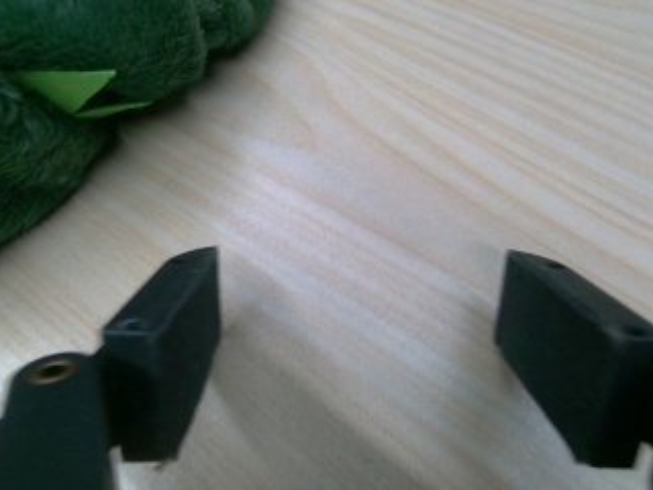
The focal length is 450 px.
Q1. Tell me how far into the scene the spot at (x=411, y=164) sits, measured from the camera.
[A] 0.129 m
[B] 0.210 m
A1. [A] 0.129 m

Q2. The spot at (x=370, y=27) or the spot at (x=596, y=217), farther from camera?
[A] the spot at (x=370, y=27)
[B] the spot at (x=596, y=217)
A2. [A] the spot at (x=370, y=27)

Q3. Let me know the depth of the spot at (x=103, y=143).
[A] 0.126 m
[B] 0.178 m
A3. [A] 0.126 m

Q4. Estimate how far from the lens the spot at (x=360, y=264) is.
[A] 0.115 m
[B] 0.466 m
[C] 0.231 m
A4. [A] 0.115 m

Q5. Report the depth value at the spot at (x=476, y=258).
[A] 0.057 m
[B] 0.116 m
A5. [B] 0.116 m

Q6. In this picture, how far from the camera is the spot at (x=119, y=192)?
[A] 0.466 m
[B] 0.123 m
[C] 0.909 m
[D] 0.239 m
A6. [B] 0.123 m

